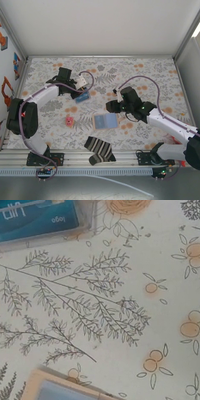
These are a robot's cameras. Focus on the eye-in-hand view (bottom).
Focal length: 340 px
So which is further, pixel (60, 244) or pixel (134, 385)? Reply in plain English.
Measured from the camera, the farther of pixel (60, 244) and pixel (134, 385) is pixel (60, 244).
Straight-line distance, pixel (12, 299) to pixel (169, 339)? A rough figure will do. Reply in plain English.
The Euclidean distance from pixel (12, 299) to pixel (169, 339) measures 142 mm.
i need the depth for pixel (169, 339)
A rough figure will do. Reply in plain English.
The camera's distance to pixel (169, 339) comes out to 244 mm.
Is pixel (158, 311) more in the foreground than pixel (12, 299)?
yes
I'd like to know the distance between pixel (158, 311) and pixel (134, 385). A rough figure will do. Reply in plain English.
The 3D distance between pixel (158, 311) and pixel (134, 385) comes to 57 mm.
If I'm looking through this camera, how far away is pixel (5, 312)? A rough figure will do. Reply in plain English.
Measured from the camera, pixel (5, 312) is 297 mm away.
